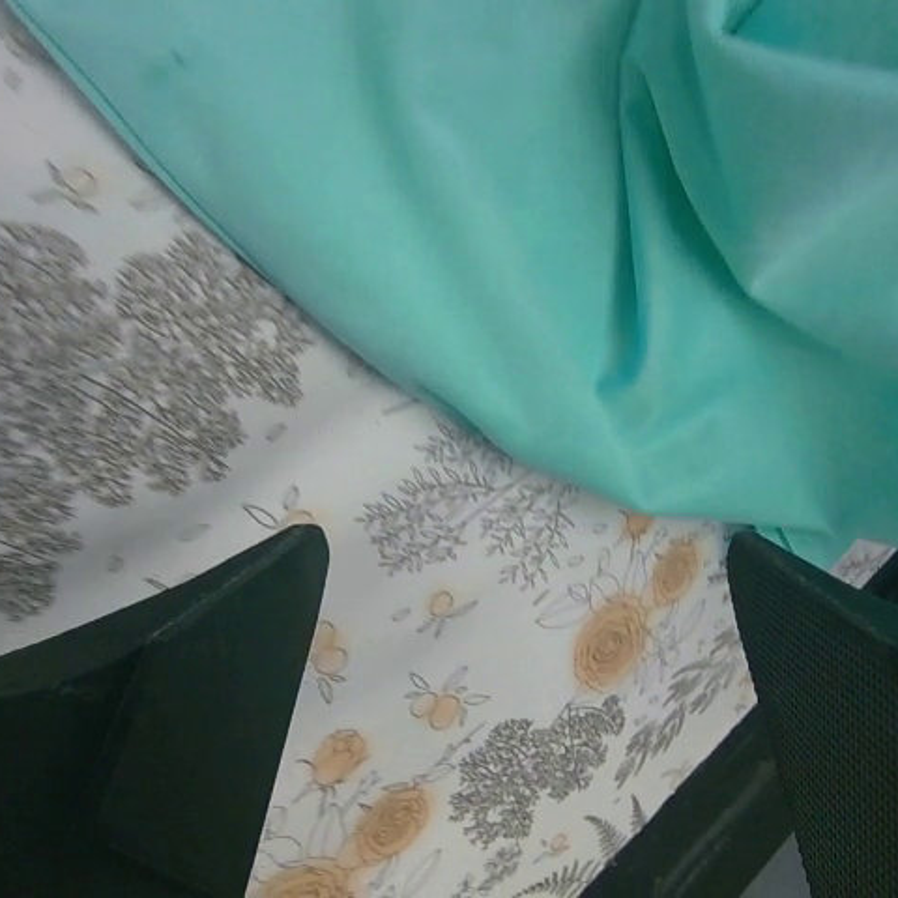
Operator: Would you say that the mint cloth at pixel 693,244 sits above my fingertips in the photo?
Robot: Yes.
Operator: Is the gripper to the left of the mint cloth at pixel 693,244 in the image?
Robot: yes
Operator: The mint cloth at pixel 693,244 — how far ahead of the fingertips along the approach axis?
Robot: Roughly 11.3 centimeters.
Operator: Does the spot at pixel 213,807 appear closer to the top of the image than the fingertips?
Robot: No.
